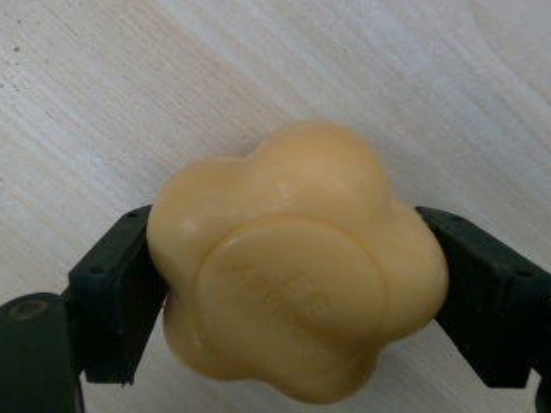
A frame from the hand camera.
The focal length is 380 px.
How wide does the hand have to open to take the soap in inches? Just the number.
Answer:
2.1
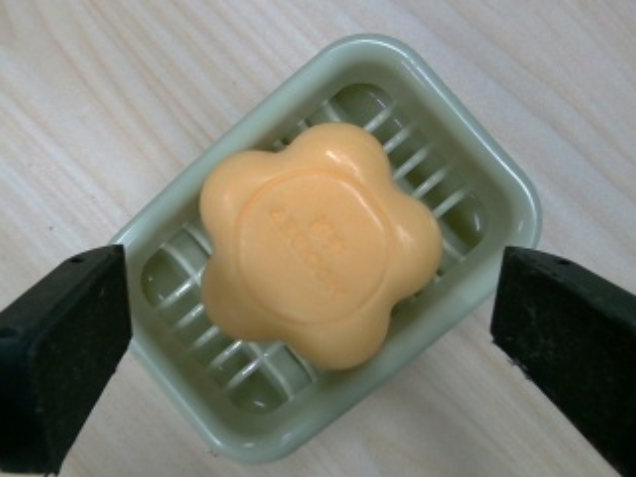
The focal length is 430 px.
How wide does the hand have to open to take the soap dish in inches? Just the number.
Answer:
3.4
